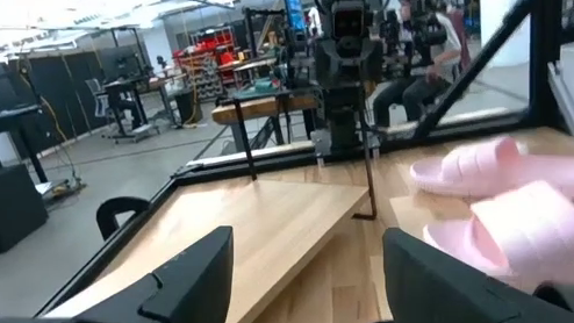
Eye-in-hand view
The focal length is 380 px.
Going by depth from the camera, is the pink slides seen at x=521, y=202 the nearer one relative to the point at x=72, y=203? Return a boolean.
true
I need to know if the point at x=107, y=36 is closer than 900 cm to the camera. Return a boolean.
true
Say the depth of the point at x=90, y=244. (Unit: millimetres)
2533 mm
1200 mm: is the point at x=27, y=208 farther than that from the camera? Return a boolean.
true
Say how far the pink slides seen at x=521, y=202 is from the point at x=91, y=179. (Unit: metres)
4.240 m
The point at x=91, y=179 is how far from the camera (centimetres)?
391.4 cm
